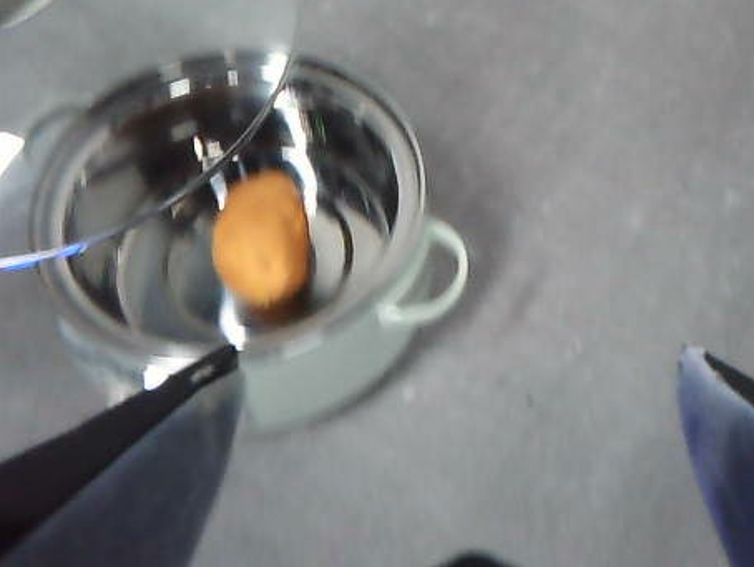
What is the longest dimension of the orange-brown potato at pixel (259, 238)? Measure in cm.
It's about 9.9 centimeters long.
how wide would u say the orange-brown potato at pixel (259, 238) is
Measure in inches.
Somewhere near 2.5 inches.
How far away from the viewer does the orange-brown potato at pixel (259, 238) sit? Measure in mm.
475 millimeters or so.
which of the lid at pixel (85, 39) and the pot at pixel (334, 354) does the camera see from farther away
The lid, it's more distant.
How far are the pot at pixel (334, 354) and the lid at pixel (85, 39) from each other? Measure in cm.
It comes to 45.5 centimeters.
